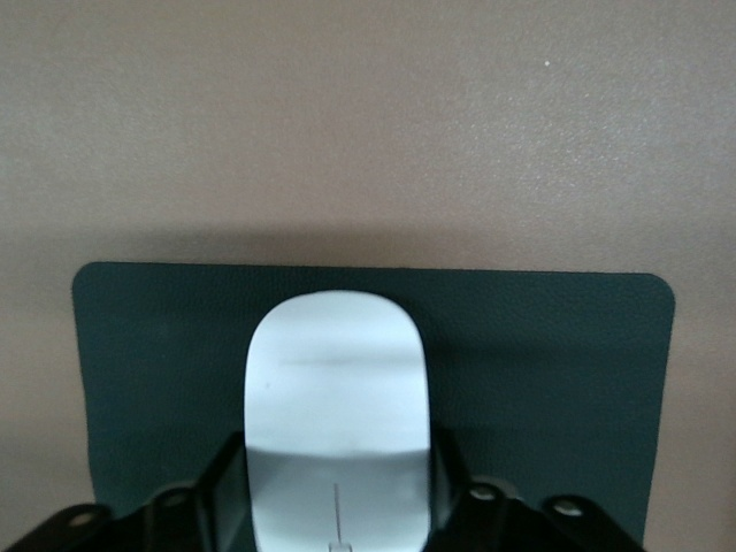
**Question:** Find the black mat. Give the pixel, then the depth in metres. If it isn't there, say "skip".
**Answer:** (x=575, y=357), 0.150 metres

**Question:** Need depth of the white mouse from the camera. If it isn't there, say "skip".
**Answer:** 0.137 metres

